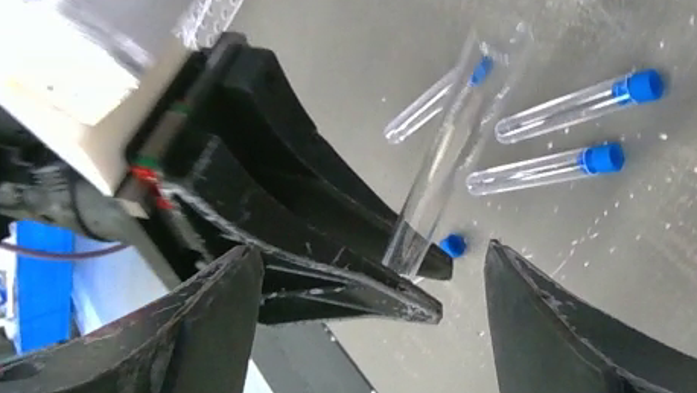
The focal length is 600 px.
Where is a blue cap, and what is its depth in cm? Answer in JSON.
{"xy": [598, 160], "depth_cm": 26.0}
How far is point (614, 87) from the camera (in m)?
0.25
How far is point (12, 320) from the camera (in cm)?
100.2
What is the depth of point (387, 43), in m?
0.36
